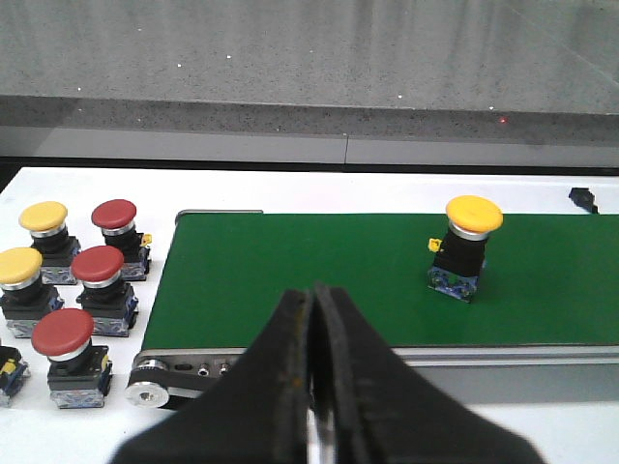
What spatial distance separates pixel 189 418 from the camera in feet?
0.206

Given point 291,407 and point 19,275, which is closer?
point 291,407

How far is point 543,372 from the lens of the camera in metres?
0.389

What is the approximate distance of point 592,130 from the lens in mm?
596

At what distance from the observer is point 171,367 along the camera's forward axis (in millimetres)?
316

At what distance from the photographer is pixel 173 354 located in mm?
311

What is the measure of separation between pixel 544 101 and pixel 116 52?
1.895 feet

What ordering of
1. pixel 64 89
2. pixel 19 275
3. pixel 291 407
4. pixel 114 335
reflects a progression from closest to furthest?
pixel 291 407
pixel 19 275
pixel 114 335
pixel 64 89

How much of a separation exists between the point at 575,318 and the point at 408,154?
318mm

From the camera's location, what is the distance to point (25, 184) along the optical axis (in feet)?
1.885

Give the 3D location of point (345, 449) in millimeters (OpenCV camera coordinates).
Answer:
(5, 33, 67)

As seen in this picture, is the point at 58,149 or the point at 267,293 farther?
the point at 58,149

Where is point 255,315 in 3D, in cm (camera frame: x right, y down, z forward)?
(-3.9, 7.6, 34.2)

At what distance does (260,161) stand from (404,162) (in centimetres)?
19.1

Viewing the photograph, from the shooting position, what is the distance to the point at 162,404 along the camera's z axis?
12.09 inches

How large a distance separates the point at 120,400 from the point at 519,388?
309 mm

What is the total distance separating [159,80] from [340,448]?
23.58 inches

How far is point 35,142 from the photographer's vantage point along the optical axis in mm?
596

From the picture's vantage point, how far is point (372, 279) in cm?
37.5

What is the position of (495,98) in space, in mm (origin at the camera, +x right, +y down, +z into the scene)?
(234, -142, 603)

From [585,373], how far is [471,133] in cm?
31.0

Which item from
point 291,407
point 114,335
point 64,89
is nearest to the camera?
point 291,407

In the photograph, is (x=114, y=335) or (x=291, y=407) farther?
(x=114, y=335)
